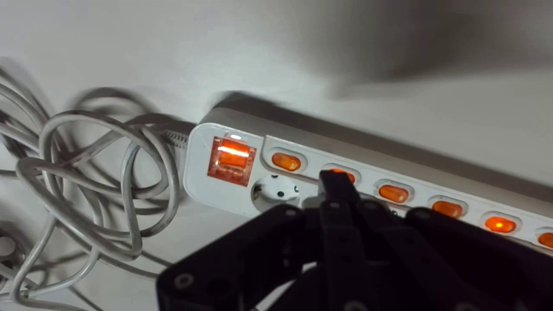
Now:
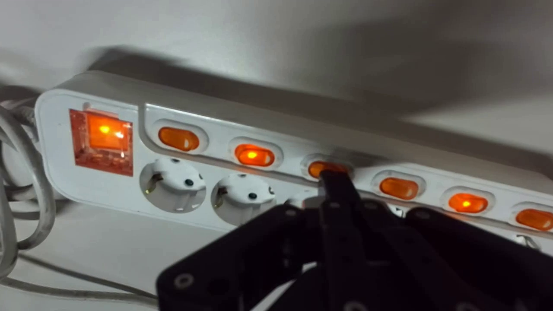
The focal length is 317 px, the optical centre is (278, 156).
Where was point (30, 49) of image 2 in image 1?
[177, 89]
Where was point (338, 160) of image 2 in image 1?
[402, 185]
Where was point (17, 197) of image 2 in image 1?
[139, 196]
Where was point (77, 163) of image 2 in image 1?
[208, 174]
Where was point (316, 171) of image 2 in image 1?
[385, 192]
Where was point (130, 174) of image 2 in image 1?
[245, 185]
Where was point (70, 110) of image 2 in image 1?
[214, 137]
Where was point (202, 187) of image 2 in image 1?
[292, 198]
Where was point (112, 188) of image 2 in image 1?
[228, 194]
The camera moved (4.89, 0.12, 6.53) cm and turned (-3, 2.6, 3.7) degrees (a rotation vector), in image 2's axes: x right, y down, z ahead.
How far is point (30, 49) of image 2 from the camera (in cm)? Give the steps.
Match in image 1: (177, 89)
Lens distortion: small
With the camera's turn undone = (177, 89) rotated by (3, -2.6, -3.7) degrees = (155, 78)
Shift in x = 155 − 30 = 125 px
Pixels from centre = 155 − 278 = -123 px
Depth = (focal length × move right − pixels from centre × move ahead) / shift = (317 × 4.89 − (-123) × 6.53) / 125 = (1550.13 − (-803.19)) / 125 = 2353.32 / 125 = 18.8 cm
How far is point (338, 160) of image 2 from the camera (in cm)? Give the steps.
Match in image 1: (402, 185)
Lens distortion: small
With the camera's turn undone = (402, 185) rotated by (3, -2.6, -3.7) degrees = (386, 161)
Shift in x = 386 − 338 = 48 px
Pixels from centre = 386 − 278 = 108 px
Depth = (focal length × move right − pixels from centre × move ahead) / shift = (317 × 4.89 − 108 × 6.53) / 48 = (1550.13 − 705.24) / 48 = 844.89 / 48 = 17.6 cm
